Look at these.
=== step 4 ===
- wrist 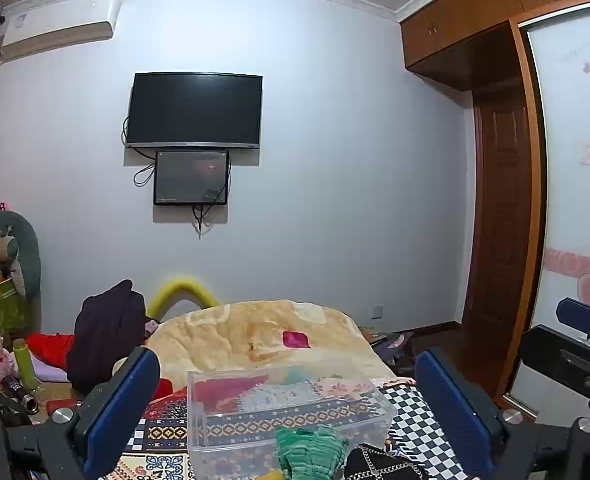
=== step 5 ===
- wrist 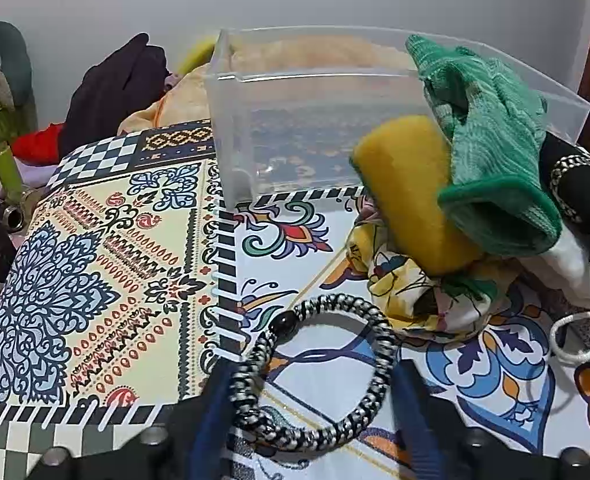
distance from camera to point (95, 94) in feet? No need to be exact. 2
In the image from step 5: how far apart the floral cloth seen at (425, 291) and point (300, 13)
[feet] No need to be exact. 5
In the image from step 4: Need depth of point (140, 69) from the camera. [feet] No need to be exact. 5
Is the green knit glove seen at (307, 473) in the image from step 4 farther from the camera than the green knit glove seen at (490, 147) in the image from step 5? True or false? True
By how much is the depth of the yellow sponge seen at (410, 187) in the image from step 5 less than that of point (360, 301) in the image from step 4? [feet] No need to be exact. 6
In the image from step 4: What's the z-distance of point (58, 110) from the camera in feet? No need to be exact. 4
